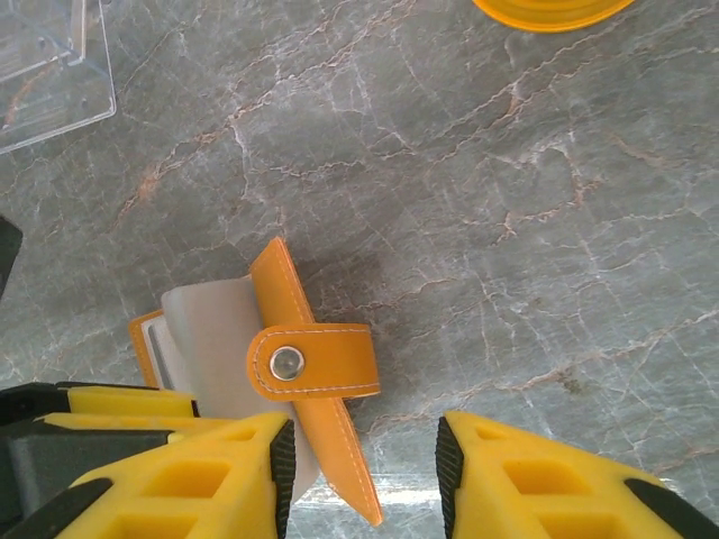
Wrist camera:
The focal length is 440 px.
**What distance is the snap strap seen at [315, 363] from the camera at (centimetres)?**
14.1 cm

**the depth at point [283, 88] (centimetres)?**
22.1 cm

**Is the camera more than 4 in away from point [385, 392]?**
yes

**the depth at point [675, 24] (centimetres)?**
17.5 cm

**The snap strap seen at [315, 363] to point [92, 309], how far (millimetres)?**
183 mm

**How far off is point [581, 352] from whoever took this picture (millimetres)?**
185 mm

